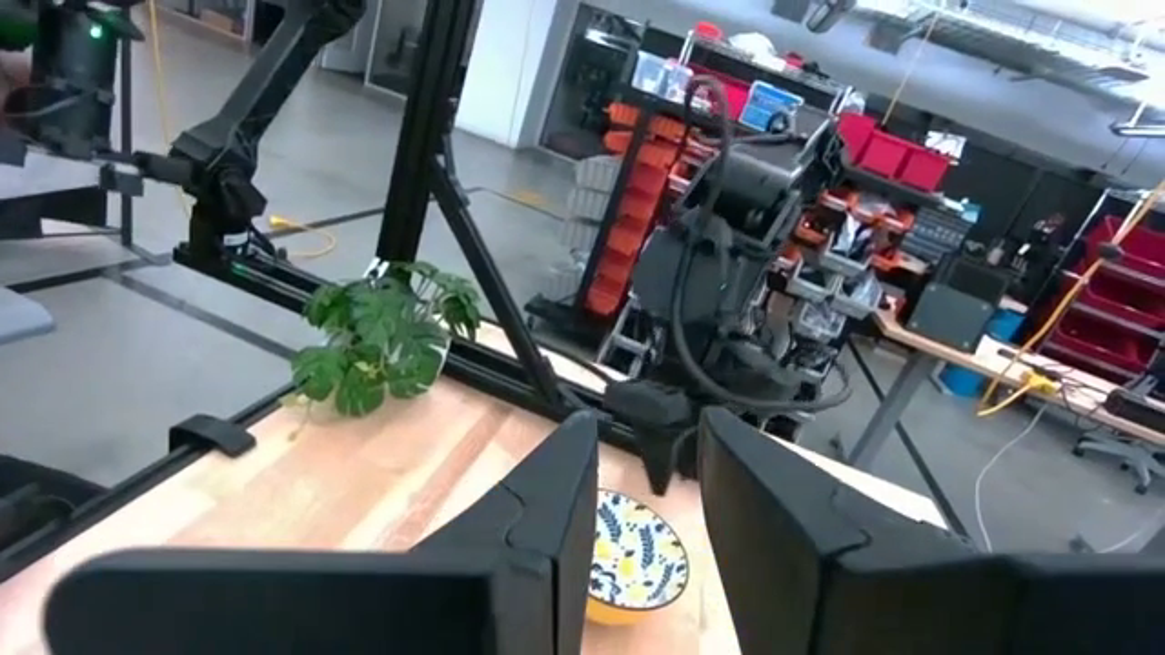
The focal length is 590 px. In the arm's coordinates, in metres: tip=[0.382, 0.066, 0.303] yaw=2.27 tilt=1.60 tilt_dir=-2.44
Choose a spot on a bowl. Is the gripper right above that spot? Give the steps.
Bowl: pixel (641, 570)
Going straight down, the gripper lands: below the picture
Error right in the picture ≈ 0.113 m
Error up in the picture ≈ 0.274 m
Picture right, in the arm's axes = (cos(yaw), sin(yaw)) = (cos(2.27), sin(2.27)) = (-0.644, 0.765)
Picture up, in the arm's axes = (-sin(yaw), cos(yaw)) = (-0.765, -0.644)
Move = error right × picture right + error up × picture up = 0.113 × (-0.644, 0.765) + 0.274 × (-0.765, -0.644) = (-0.282, -0.090) m
New position = tip + move = (0.382, 0.066) + (-0.282, -0.090) = (0.100, -0.024) m
Distance to move = √((-0.282)² + (-0.090)²) = 0.296 m
Lined up (within 0.02 m)? 0.296 ≥ 0.02, so no
